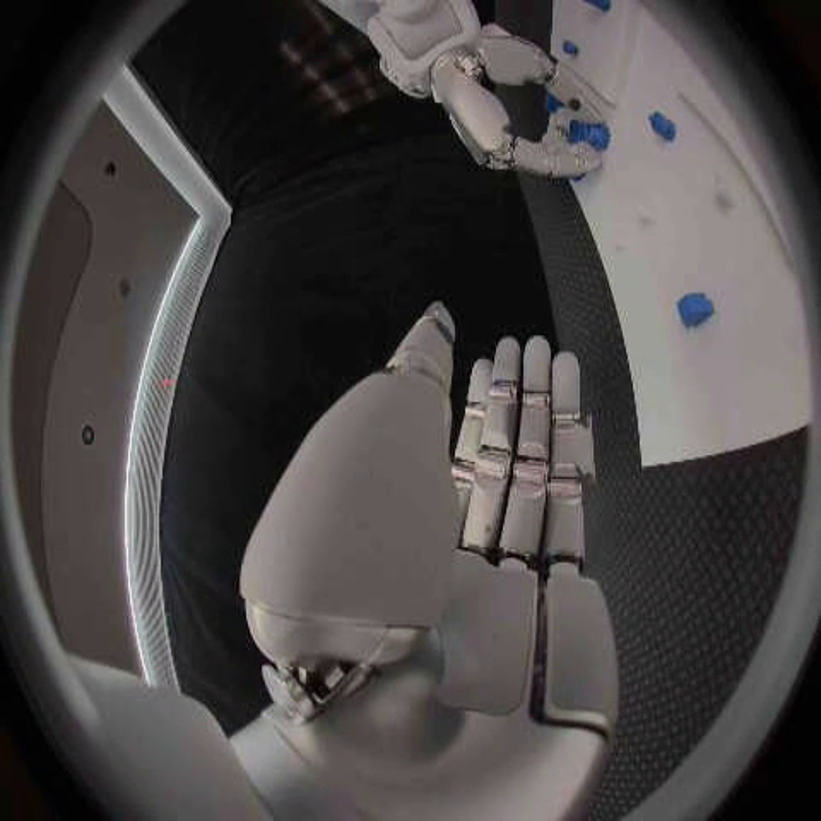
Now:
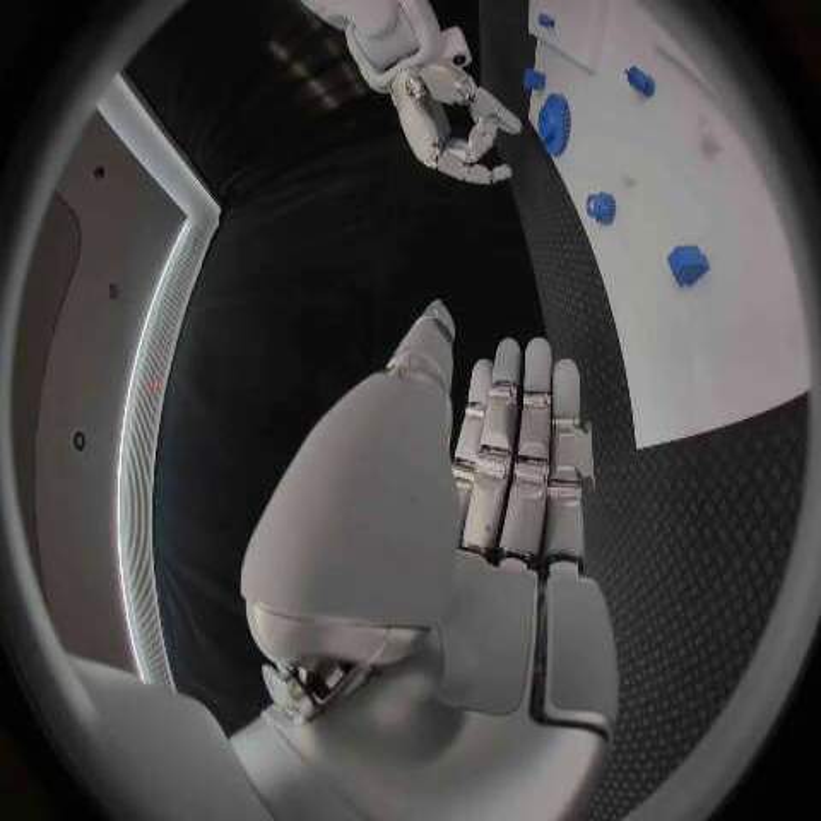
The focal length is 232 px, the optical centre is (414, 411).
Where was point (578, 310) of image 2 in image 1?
[590, 331]
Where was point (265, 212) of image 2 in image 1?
[277, 214]
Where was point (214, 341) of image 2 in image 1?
[225, 340]
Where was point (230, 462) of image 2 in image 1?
[239, 461]
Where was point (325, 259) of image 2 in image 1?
[337, 263]
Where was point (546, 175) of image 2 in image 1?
[562, 197]
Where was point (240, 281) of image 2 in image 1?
[251, 281]
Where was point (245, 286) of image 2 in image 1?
[256, 287]
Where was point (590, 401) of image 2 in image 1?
[600, 418]
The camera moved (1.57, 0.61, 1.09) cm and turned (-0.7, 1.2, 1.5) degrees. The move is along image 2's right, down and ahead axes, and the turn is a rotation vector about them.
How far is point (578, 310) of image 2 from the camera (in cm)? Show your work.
Same point in image 1: (590, 331)
Lens distortion: too large to triangulate
Depth by eye ~ 18.6 cm
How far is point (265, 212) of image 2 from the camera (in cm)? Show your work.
Same point in image 1: (277, 214)
Lens distortion: too large to triangulate
Depth by eye ~ 98.7 cm
